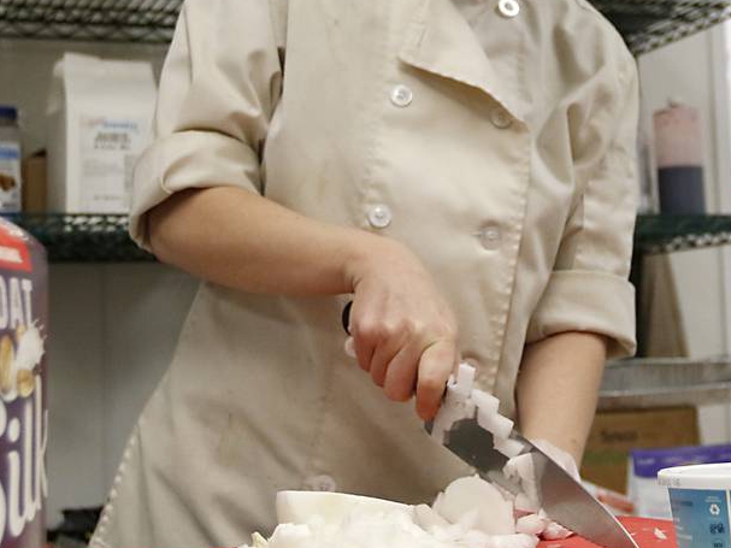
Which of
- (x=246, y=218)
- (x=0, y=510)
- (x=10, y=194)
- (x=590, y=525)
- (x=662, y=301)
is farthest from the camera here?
(x=662, y=301)

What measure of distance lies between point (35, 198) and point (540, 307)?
1089mm

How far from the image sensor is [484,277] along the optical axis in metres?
1.51

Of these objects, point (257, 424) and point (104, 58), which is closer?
point (257, 424)

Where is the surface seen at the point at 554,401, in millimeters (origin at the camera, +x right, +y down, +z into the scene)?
(175, 118, 1483)

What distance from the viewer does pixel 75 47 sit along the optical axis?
266 cm

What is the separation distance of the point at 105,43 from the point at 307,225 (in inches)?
55.8

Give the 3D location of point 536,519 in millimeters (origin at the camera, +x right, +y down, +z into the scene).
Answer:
(123, 176, 1157)

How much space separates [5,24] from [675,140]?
1.11 metres

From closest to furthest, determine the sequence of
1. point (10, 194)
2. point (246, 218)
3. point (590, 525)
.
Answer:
point (590, 525)
point (246, 218)
point (10, 194)

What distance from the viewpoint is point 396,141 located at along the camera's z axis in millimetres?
1506

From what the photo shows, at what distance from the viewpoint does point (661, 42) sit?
9.52 ft

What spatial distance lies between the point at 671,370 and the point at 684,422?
112mm

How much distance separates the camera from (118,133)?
2.35 m

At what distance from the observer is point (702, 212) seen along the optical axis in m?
2.67

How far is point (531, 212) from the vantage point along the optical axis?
1.53m

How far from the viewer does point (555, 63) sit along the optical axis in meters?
1.61

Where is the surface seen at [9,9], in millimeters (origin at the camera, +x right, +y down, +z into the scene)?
(-553, -415, 2552)

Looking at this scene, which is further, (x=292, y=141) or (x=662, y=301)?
(x=662, y=301)

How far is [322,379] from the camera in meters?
1.54

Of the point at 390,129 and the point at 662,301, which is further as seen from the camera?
the point at 662,301

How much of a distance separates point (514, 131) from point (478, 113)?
1.5 inches

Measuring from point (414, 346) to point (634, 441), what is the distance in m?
1.52
